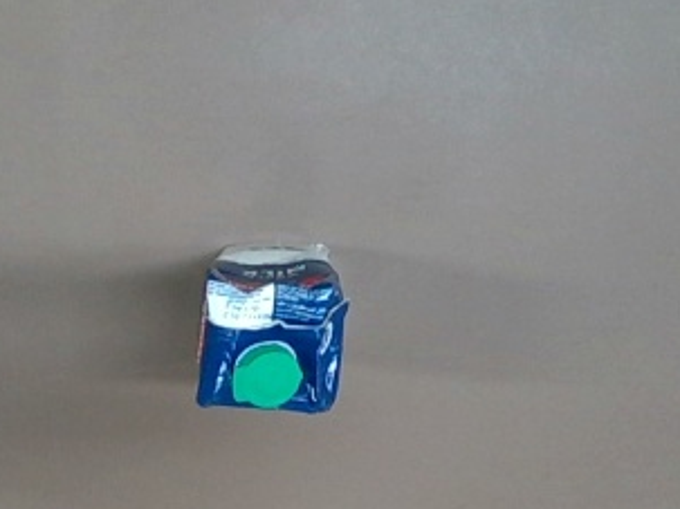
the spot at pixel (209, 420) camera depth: 63.1 cm
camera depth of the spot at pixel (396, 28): 60.2 cm
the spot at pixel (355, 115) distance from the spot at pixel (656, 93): 20.8 cm
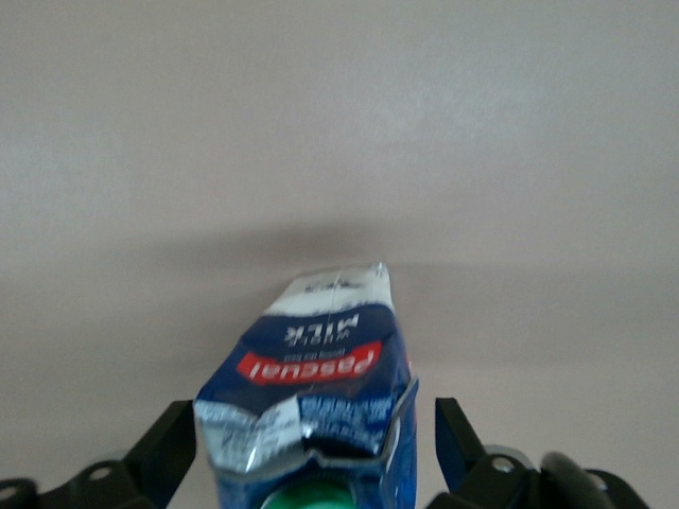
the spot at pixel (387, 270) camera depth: 31.9 cm
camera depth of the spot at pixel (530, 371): 33.0 cm
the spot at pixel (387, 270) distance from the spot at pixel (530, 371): 14.3 cm
